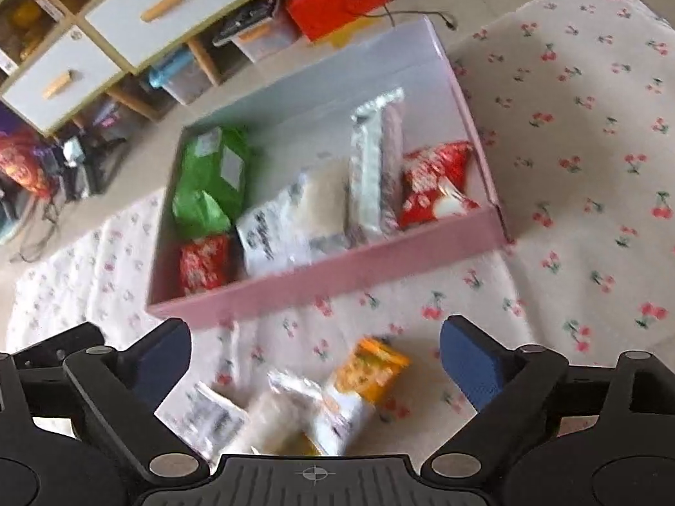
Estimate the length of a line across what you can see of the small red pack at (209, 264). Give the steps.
Actual size: about 3.7 cm
Edges: (180, 264), (229, 264)
Apparent size = 229 - 180 = 49 px
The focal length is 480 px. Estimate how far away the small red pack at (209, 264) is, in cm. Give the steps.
Distance from the camera = focal length * actual size / apparent size = 480 * 3.7 / 49 = 36.2 cm
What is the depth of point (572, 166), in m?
0.272
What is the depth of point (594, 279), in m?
0.229
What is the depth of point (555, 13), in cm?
33.5
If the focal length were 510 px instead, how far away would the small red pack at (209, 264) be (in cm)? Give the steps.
Distance from the camera = focal length * actual size / apparent size = 510 * 3.7 / 49 = 38.5 cm
